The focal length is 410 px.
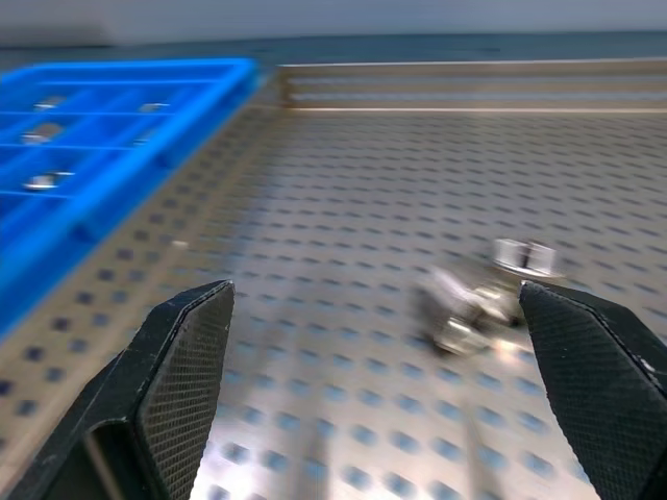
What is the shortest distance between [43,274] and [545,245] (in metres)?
0.250

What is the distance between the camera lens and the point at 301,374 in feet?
0.578

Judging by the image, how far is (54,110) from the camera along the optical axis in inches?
13.89

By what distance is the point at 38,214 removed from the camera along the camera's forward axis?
0.232m

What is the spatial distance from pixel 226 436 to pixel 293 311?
0.216 ft

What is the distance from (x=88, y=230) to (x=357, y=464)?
0.157m

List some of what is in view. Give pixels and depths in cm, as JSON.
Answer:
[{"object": "leftover rollers", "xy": [484, 296], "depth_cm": 19.0}]

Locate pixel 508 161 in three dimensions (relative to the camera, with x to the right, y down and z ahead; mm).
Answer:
(130, -65, 297)

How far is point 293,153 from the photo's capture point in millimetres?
332

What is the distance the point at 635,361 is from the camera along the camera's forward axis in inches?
2.48

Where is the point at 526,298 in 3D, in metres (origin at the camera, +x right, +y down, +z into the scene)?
(0.048, 0.011, 0.099)

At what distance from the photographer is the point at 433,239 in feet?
0.780

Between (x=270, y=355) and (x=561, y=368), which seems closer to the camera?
(x=561, y=368)

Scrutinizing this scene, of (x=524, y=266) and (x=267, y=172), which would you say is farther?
(x=267, y=172)

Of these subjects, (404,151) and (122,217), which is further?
(404,151)

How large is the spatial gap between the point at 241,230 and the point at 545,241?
0.178 m

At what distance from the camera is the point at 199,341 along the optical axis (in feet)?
0.258

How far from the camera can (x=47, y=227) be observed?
0.573 feet
